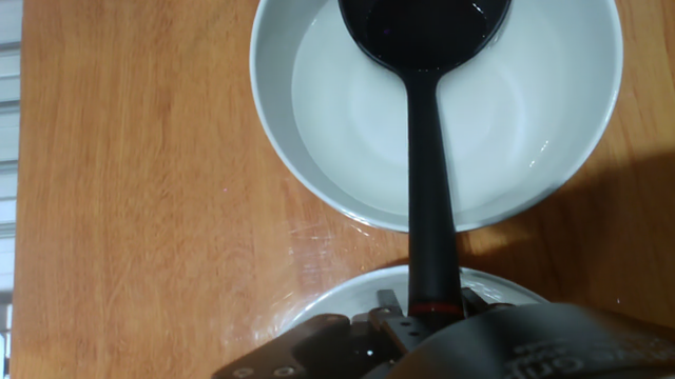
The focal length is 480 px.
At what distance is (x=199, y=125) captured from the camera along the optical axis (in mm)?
327

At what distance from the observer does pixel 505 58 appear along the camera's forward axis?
0.951 ft

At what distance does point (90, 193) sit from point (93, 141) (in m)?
0.036

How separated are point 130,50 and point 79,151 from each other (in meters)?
0.080

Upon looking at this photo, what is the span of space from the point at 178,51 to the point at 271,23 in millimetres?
112

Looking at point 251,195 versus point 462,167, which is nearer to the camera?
point 462,167

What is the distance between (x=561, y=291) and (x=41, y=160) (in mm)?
354

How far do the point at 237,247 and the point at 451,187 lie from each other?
14.1 cm

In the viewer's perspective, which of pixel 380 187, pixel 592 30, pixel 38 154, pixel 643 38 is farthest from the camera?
pixel 38 154

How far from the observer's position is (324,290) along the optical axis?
0.983 feet

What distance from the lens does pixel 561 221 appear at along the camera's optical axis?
0.293 meters

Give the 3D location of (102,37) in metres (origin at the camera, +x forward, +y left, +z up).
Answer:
(0.346, 0.175, 0.112)

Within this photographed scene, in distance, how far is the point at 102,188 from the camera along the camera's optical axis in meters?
0.327

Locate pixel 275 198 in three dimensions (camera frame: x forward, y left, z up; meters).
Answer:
(0.313, 0.045, -0.005)

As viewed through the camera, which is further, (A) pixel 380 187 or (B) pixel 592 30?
(A) pixel 380 187

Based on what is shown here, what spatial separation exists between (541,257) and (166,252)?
23.8 centimetres

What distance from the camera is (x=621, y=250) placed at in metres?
0.286

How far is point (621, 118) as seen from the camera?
299 mm

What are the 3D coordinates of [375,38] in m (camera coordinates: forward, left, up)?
(0.282, -0.019, 0.091)

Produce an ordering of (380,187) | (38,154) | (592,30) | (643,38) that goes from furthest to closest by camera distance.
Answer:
(38,154) → (643,38) → (380,187) → (592,30)

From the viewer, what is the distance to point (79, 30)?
349 mm

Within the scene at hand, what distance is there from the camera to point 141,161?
327 millimetres
